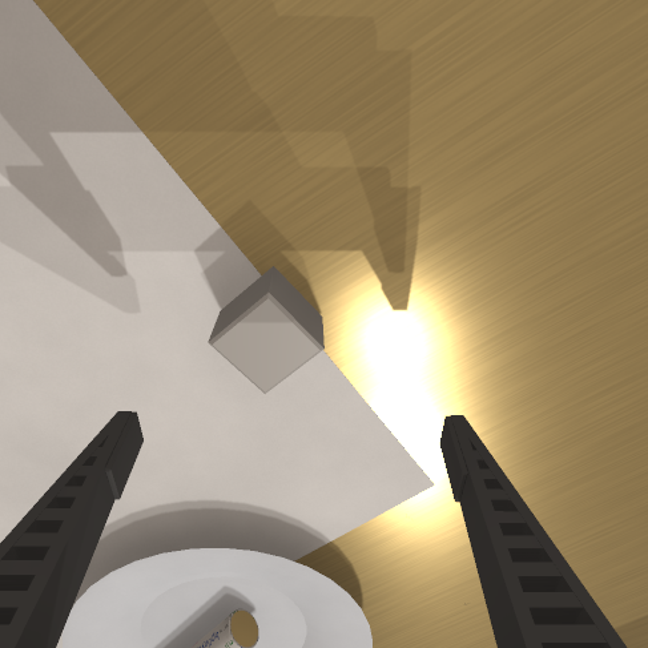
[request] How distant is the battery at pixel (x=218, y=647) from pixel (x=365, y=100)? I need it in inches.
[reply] Just about 9.8in.
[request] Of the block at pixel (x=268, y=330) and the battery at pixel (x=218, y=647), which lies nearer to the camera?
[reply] I'd say the block.
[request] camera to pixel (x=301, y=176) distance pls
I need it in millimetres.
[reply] About 162mm.
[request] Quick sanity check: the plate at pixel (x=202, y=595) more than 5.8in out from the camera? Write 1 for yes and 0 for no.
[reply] 1
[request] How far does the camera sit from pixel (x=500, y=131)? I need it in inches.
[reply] Depth: 6.2in.
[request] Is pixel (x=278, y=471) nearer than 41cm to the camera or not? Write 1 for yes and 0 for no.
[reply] 1
